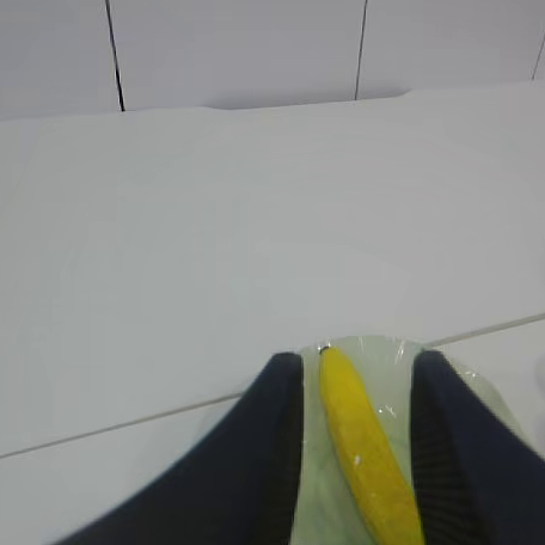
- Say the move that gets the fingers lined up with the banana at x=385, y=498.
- Move 22 millimeters right and 239 millimeters down to align with the banana.
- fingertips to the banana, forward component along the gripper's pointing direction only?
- 214 millimeters more.
